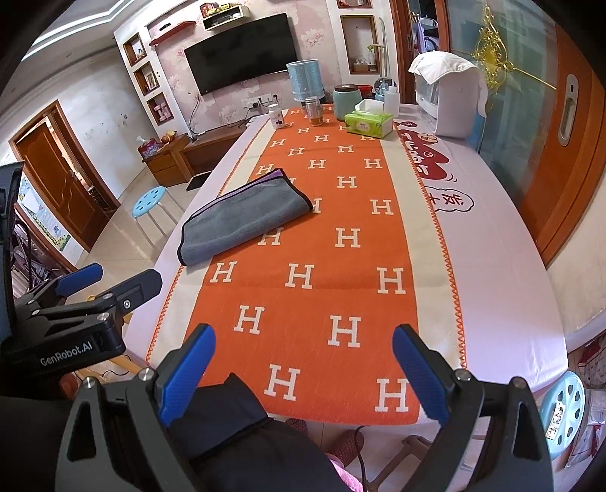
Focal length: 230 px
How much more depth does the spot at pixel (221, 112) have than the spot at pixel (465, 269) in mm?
1762 millimetres

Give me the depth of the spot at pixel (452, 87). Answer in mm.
432 millimetres

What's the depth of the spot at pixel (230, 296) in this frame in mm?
383 millimetres

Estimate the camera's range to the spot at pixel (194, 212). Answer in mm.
564 millimetres

